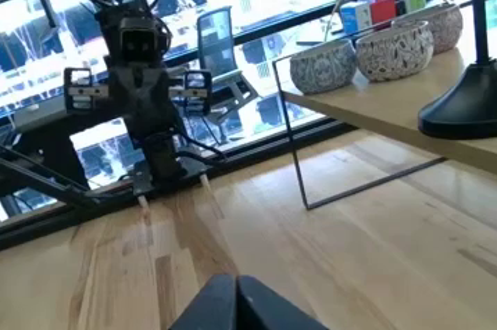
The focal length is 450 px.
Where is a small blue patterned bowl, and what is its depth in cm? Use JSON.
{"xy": [322, 65], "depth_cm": 42.5}
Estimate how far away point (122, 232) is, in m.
0.68
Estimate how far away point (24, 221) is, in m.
0.83
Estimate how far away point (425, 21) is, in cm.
39.3
